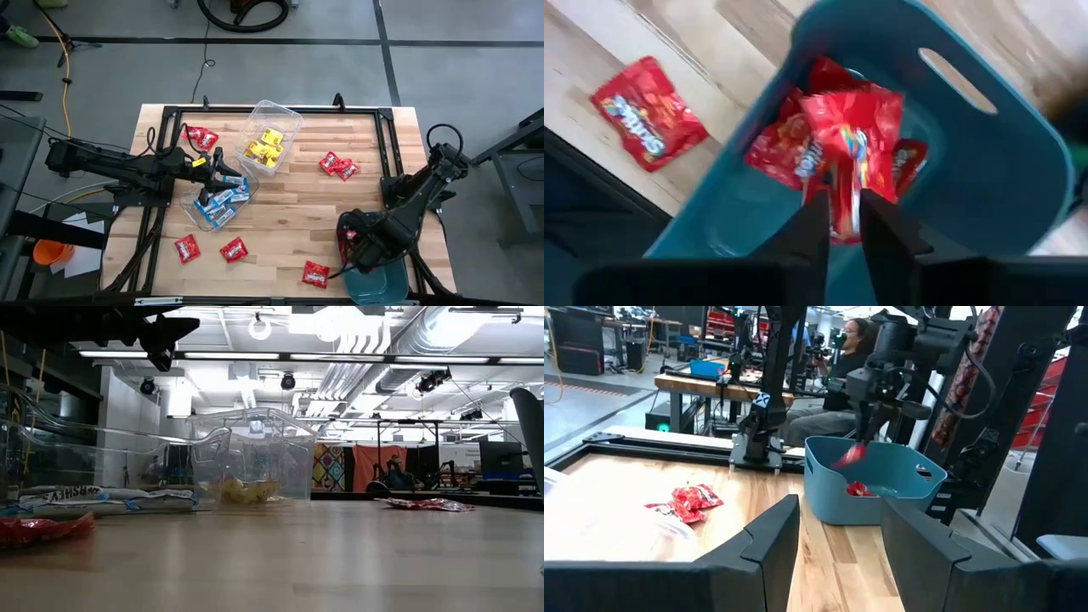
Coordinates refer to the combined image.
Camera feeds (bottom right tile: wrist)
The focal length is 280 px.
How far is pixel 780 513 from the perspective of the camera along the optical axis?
8.6cm

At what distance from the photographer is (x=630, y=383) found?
14.457 feet

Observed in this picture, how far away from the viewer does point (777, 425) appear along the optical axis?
651 millimetres

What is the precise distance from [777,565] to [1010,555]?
2.614m

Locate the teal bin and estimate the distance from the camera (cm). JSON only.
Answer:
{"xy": [833, 490], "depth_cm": 48.7}

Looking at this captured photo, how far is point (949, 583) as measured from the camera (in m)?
0.061

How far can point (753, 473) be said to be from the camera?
2.173ft

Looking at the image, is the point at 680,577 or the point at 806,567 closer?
the point at 680,577

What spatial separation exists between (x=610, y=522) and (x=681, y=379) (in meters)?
1.588

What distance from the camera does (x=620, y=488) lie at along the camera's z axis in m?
0.512

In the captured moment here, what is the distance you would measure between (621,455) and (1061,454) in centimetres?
235.6

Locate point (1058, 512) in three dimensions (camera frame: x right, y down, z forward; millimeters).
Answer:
(1616, 339, 1826)

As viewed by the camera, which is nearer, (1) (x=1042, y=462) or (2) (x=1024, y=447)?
(1) (x=1042, y=462)

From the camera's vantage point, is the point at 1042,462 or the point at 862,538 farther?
the point at 1042,462

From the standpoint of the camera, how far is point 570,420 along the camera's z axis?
2.791 m

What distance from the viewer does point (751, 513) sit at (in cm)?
51.7

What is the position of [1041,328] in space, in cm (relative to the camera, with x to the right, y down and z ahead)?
(153.3, -91.0, 186.5)

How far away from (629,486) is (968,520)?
268.5 centimetres
